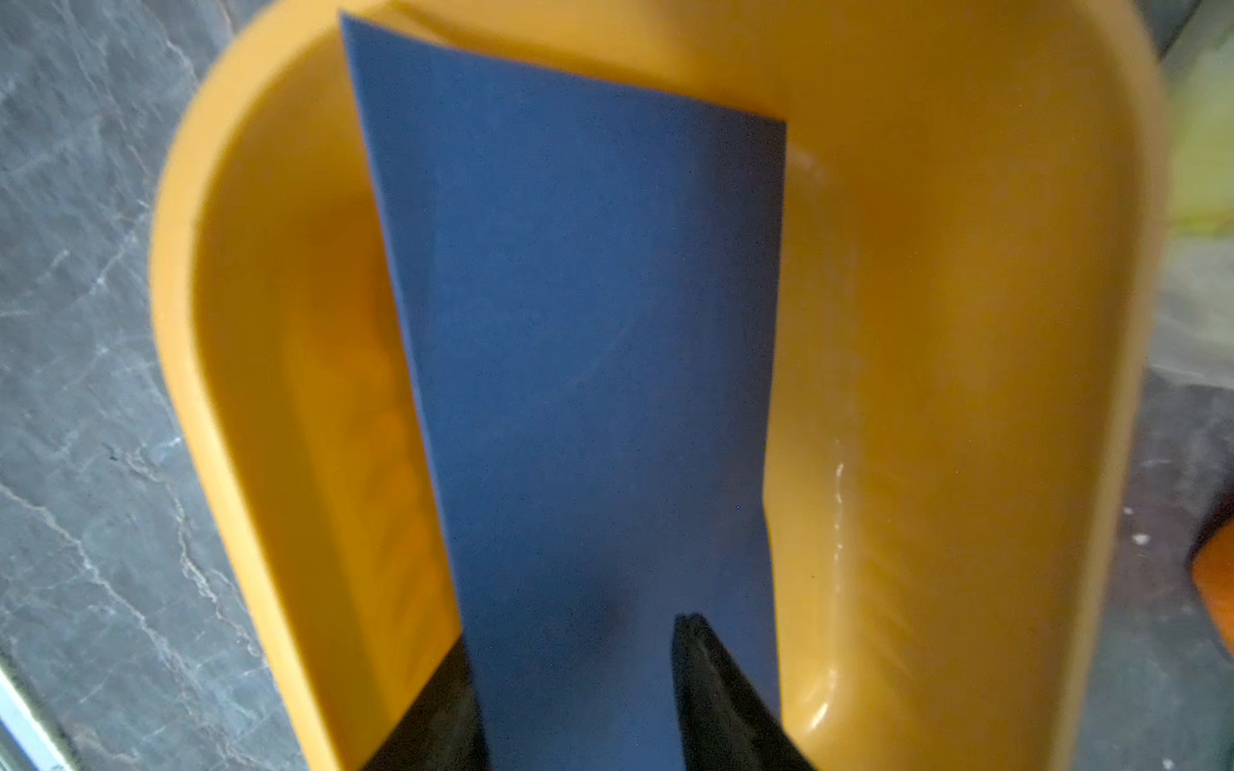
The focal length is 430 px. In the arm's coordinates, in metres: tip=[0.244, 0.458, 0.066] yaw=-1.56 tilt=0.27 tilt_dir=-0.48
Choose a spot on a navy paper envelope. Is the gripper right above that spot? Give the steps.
Navy paper envelope: pixel (580, 202)
Spot straight below the gripper: (579, 509)
Offset right in the image ≈ -0.003 m
Offset up in the image ≈ 0.083 m
Image right, in the arm's axes = (cos(yaw), sin(yaw)) = (cos(-1.56), sin(-1.56)) = (0.011, -1.000)
Image up, in the arm's axes = (-sin(yaw), cos(yaw)) = (1.000, 0.011)
Move = offset right · image right + offset up · image up = -0.003 · (0.011, -1.000) + 0.083 · (1.000, 0.011) = (0.083, 0.004) m
Target = tip + move = (0.244, 0.458) + (0.083, 0.004) = (0.327, 0.462) m
Distance to move = √(0.083² + 0.004²) = 0.083 m
Lined up (within 0.02 m)? 0.083 ≥ 0.02, so no
